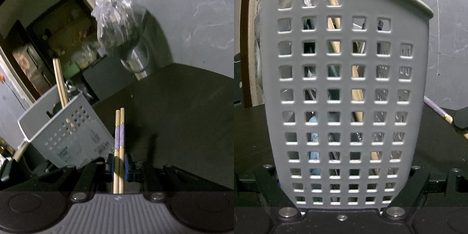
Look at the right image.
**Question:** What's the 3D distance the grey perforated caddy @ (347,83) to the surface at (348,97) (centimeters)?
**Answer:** That's roughly 0.6 cm.

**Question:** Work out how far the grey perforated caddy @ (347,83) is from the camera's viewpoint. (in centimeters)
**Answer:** Roughly 7.7 cm.

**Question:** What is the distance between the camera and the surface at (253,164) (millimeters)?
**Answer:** About 184 mm.

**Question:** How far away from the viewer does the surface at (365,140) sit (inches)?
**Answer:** Somewhere near 3.5 in.

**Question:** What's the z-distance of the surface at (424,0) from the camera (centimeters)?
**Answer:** It's 41.6 cm away.

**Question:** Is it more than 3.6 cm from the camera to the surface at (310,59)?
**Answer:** Yes.

